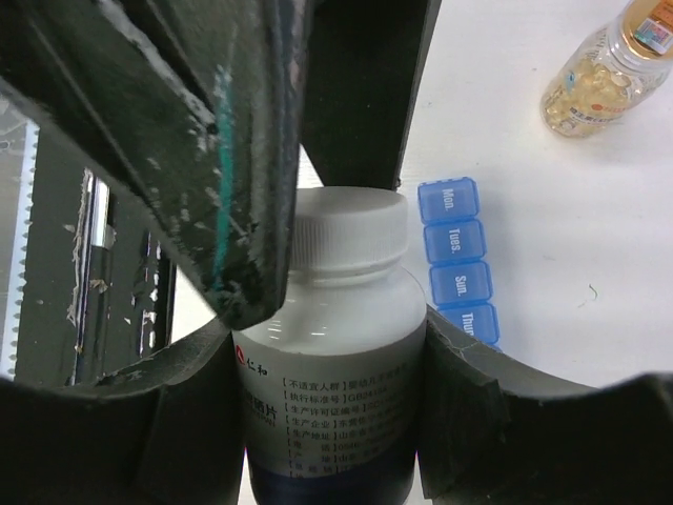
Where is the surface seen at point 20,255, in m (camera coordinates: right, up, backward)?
(-0.256, -0.001, -0.329)

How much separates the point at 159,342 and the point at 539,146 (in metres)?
0.319

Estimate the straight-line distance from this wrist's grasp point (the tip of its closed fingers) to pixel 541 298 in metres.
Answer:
0.200

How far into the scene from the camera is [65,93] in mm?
55

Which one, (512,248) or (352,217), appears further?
(512,248)

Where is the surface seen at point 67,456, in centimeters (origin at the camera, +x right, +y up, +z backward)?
(-3.1, -2.3, -4.7)

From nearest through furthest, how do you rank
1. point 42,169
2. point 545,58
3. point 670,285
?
point 670,285 < point 545,58 < point 42,169

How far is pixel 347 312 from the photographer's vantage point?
0.084 metres

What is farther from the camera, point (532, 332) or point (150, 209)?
point (532, 332)

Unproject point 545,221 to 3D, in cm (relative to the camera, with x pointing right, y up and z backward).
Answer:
(14.9, 2.3, -29.2)

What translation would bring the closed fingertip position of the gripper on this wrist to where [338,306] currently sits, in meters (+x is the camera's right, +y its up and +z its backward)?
(0.002, 0.006, 0.065)

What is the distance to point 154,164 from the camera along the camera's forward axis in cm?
6.0

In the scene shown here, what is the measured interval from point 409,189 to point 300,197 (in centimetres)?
21.8

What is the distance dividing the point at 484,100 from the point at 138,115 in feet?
0.986

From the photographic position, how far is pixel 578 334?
28.1cm

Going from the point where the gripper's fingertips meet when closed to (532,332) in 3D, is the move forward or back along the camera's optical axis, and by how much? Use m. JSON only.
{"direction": "forward", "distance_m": 0.135}

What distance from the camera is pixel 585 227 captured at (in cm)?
28.8

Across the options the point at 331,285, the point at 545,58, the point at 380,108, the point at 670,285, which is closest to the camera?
the point at 331,285

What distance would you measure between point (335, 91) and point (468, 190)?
188 millimetres

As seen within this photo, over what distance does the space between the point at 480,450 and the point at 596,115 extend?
0.259 m

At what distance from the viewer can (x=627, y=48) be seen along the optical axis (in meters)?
0.209

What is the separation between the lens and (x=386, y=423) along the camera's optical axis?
3.67 inches

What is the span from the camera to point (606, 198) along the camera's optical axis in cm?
28.9

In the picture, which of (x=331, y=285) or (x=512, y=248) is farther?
(x=512, y=248)

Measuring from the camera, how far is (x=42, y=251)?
327 millimetres

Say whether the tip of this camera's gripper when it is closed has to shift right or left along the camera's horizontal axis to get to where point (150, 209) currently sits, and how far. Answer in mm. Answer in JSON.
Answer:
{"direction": "left", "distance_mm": 27}

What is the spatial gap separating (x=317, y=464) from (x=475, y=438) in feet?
0.123
